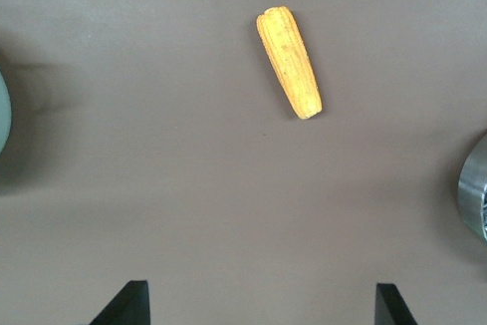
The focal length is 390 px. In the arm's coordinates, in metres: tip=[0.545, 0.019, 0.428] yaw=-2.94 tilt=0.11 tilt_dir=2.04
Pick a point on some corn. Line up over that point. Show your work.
Corn: pixel (279, 31)
Going straight down, the gripper lands at: (272, 129)
Offset right in the image ≈ 0.013 m
Offset up in the image ≈ 0.136 m
Image right, in the arm's axes = (cos(yaw), sin(yaw)) = (cos(-2.94), sin(-2.94)) = (-0.980, -0.200)
Image up, in the arm's axes = (-sin(yaw), cos(yaw)) = (0.200, -0.980)
Move = offset right * image right + offset up * image up = 0.013 * (-0.980, -0.200) + 0.136 * (0.200, -0.980) = (0.014, -0.136) m
Target = tip + move = (0.545, 0.019) + (0.014, -0.136) = (0.559, -0.117) m
Distance to move = sqrt(0.014^2 + (-0.136)^2) = 0.137 m
Lined up before moving (within 0.02 m)? 0.137 >= 0.02, so no
